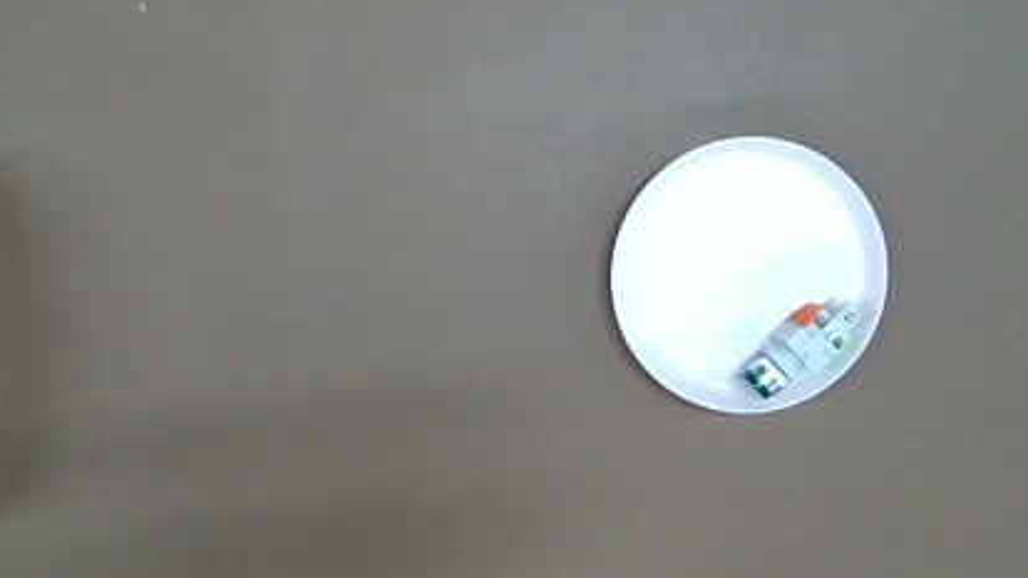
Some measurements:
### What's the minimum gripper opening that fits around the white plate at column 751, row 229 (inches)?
Something like 7.3 in.

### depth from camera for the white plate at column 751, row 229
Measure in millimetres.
Its depth is about 647 mm.

